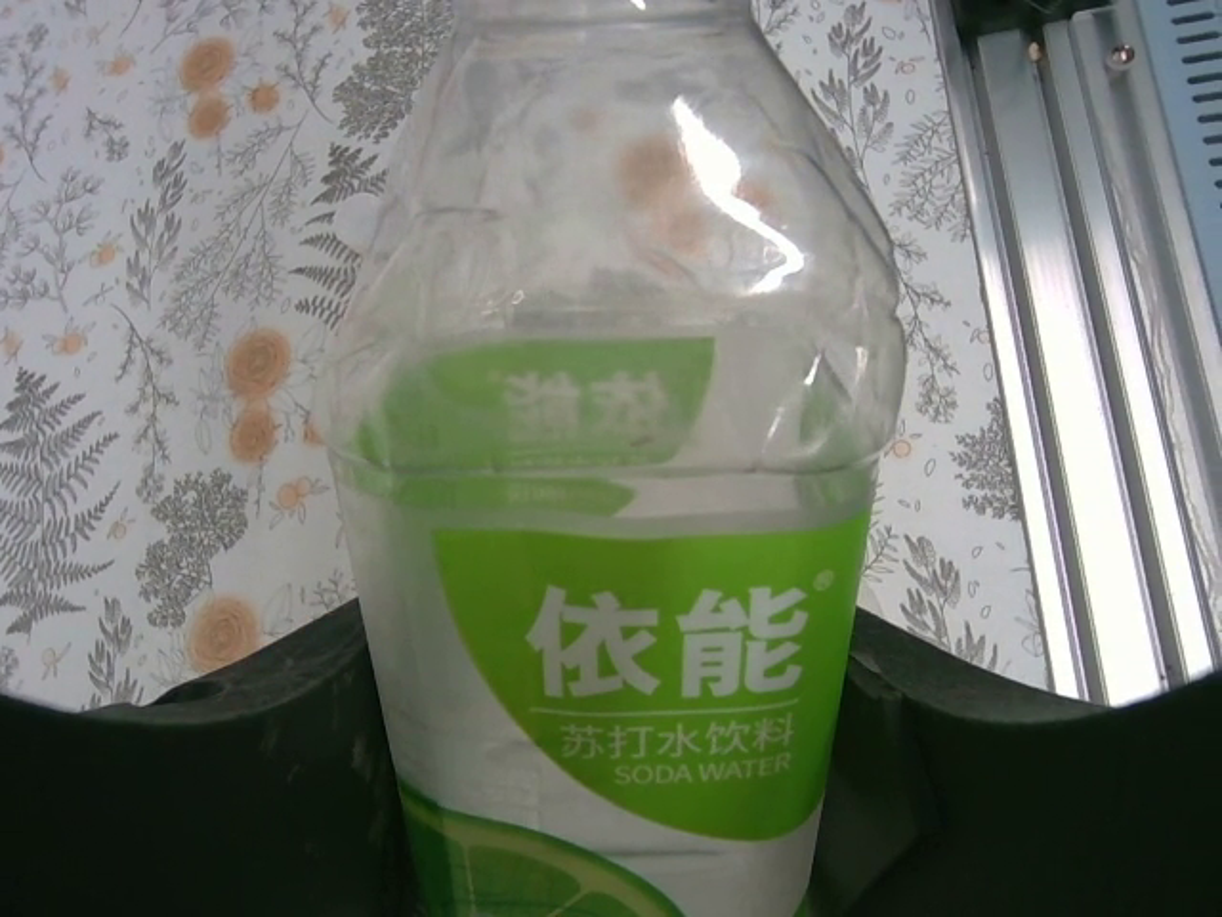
### Quick check: is the green label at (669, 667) too wide for fingers that open to 80 millimeters? (Y/N)
N

### In camera-relative terms, what left/right, up/down and forward/back movement carries the green label at (669, 667) to the position of the bottle at (554, 660)? Report lengths in millimeters.
Left: 11 millimeters, then up: 1 millimeter, then forward: 0 millimeters

